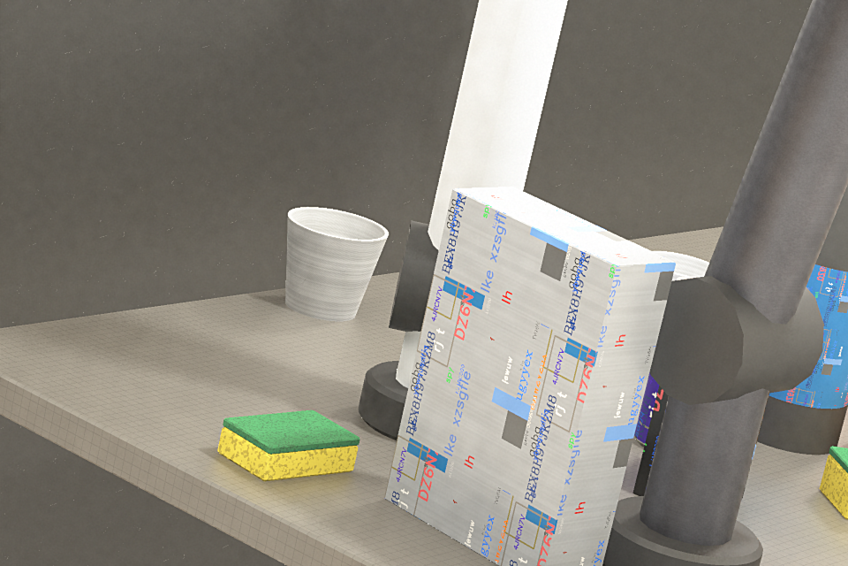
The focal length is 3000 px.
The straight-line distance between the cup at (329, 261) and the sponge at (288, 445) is 0.39 metres.
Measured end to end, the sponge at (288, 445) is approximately 0.10 metres.
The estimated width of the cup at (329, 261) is 0.07 metres.
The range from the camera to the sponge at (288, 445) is 2.09 metres.
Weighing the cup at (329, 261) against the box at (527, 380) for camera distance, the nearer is the box.
